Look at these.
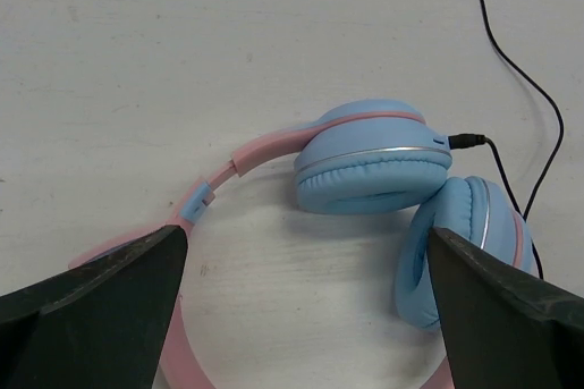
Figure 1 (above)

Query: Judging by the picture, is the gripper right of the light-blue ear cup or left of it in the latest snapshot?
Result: left
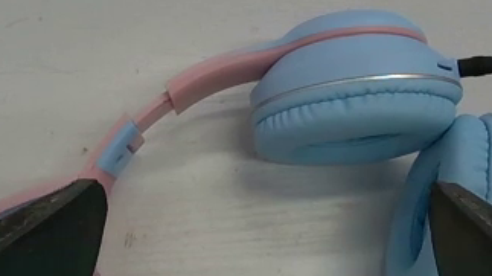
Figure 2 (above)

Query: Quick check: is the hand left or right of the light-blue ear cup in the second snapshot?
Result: left
